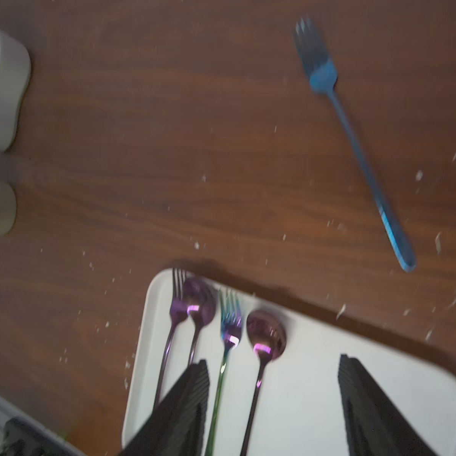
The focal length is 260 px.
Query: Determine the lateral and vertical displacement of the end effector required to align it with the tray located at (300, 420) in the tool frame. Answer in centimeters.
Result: Right 3.4 centimeters, then down 15.5 centimeters.
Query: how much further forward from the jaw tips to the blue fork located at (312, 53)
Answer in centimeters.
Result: 20.3 centimeters.
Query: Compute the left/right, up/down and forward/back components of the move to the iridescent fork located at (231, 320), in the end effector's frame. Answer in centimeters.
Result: Left 2.9 centimeters, then down 9.7 centimeters, then forward 12.2 centimeters.
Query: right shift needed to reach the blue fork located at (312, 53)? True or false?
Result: True.
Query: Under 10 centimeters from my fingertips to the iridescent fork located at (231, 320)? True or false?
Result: False.
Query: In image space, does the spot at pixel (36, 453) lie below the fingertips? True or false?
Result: True.
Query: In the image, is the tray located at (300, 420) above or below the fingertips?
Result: Below.
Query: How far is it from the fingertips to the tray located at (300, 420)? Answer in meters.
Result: 0.174 meters.
